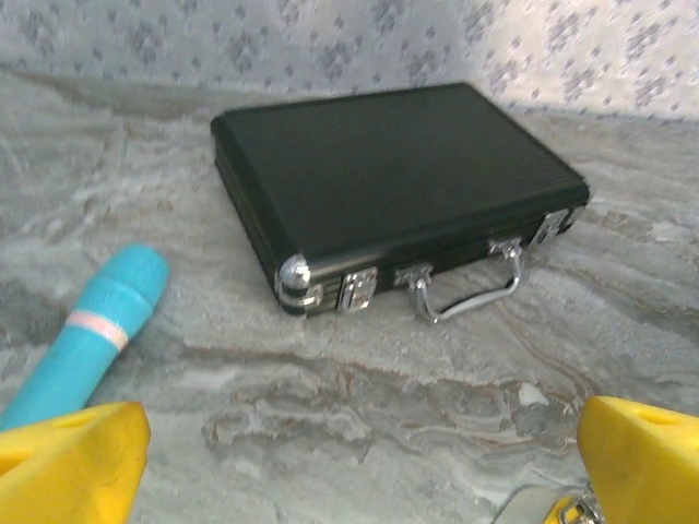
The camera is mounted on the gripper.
The z-distance from the camera to the black case at (398, 175) is 35.2 cm.
The depth of the table at (437, 415) is 29.0 cm.
Of the shiny metal handle at (464, 297) and pixel (576, 493), the one farther from the camera is the shiny metal handle at (464, 297).
